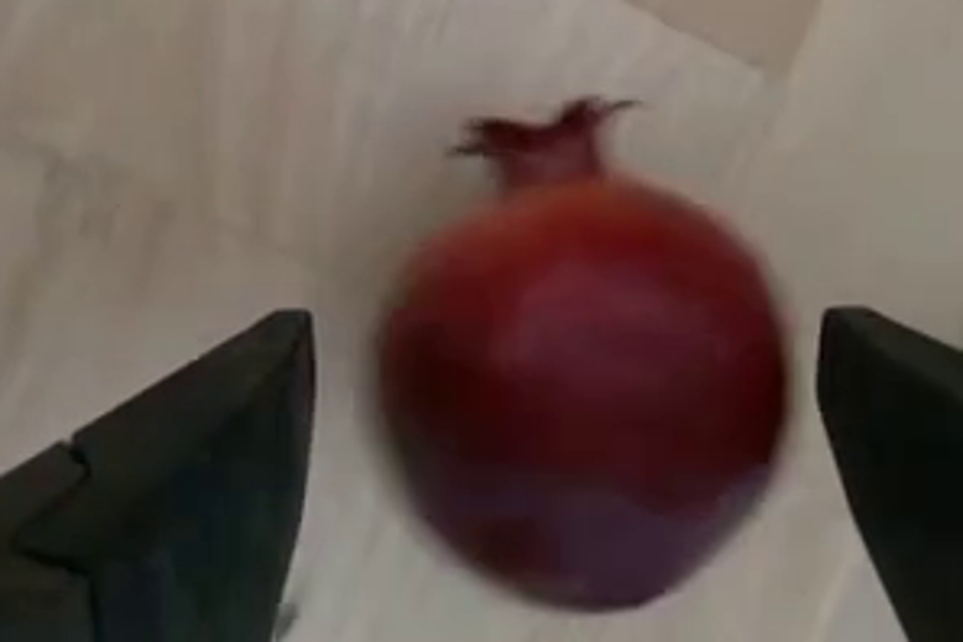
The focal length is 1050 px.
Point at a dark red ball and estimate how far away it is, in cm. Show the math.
Location: (582, 387)
Endpoints: (456, 221), (716, 549)
Apparent size = sqrt((716 - 456)^2 + (549 - 221)^2) = 419 px
Physical size ≈ 4.4 cm
Depth = focal length * physical size / apparent size = 1050 * 4.4 / 419 = 11.0 cm
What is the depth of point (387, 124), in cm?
13.5
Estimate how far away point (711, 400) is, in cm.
10.5
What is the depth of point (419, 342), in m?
0.111
